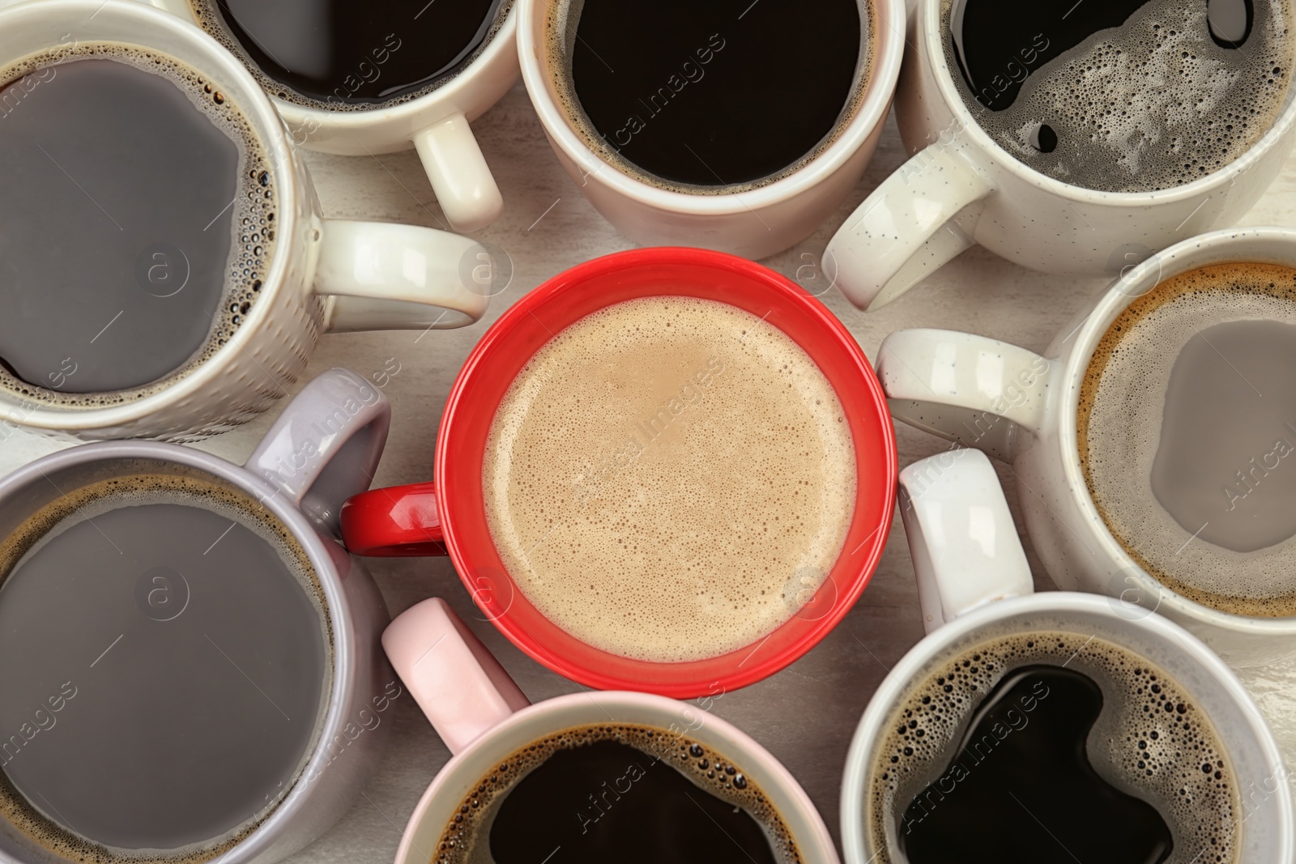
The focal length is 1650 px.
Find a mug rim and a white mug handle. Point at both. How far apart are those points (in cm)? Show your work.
Mug rim: pixel (664, 670), depth ≈ 37.4 cm
White mug handle: pixel (961, 535), depth ≈ 34.6 cm
Offset in the image plane ≈ 7.0 cm
Depth offset = 37.4 − 34.6 = 2.8 cm
Distance = √(offset in the image plane² + depth offset²) = √(7.0² + 2.8²) = 7.5 cm
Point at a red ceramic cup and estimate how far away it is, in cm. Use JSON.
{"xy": [486, 388], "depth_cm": 38.3}
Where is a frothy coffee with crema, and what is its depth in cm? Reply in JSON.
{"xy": [669, 478], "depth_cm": 38.1}
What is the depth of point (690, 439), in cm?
38.2
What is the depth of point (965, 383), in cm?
35.2
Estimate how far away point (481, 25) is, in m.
0.403
